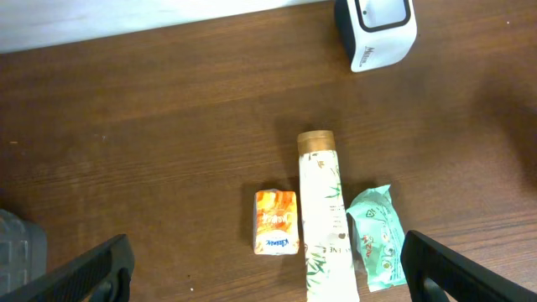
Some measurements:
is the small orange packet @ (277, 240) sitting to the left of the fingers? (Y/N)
N
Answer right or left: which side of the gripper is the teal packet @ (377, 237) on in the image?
right
